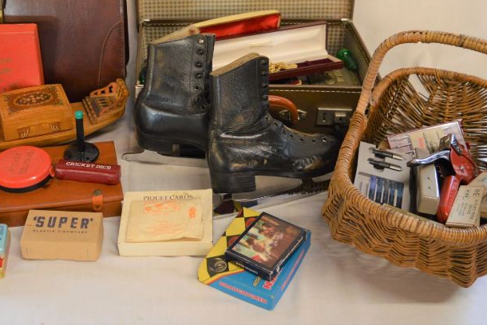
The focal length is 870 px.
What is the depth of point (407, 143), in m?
1.386
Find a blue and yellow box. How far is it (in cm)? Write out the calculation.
Pixel: (243, 277)
Edge pixels: (204, 258), (292, 279)
Size in pixels = √((292 - 204)² + (279 - 258)²) = 90 px
True size ≈ 12.9 cm
Distance = focal length × true size / size in pixels = 870 × 12.9 / 90 = 124.7 cm
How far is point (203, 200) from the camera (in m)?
1.354
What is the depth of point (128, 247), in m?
1.289
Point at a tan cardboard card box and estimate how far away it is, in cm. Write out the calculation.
Pixel: (166, 223)
Edge pixels: (119, 228), (212, 218)
Size in pixels = √((212 - 119)² + (228 - 218)²) = 94 px
True size ≈ 14.2 cm
Distance = focal length × true size / size in pixels = 870 × 14.2 / 94 = 131.4 cm
